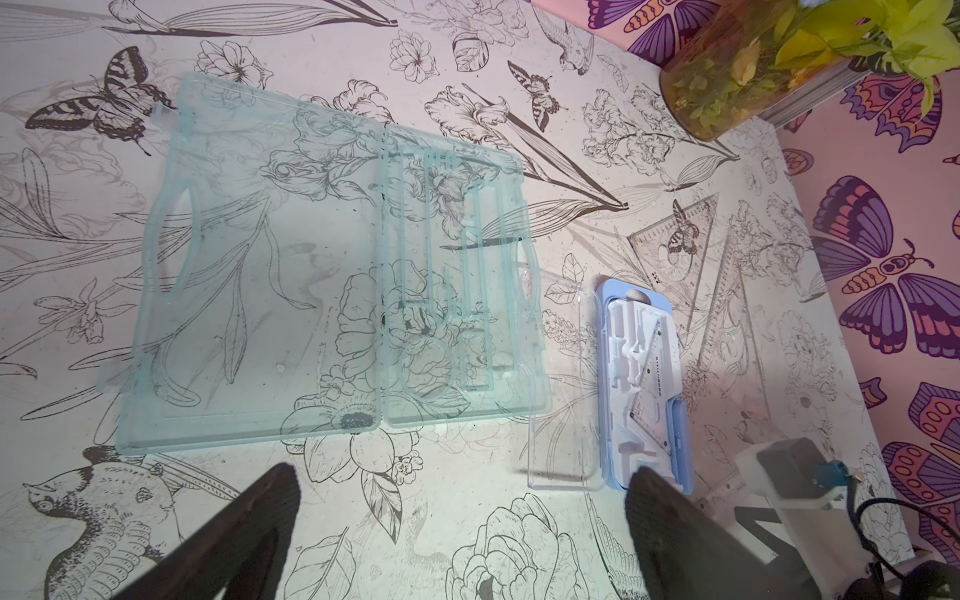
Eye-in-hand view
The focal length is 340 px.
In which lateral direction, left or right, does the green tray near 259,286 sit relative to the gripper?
My answer: left.
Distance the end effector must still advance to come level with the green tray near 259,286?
About 6.4 inches.
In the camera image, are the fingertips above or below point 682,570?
The fingertips appear above point 682,570 in the camera image.
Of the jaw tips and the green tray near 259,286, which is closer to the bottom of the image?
The jaw tips are closer to the bottom edge than the green tray near 259,286.
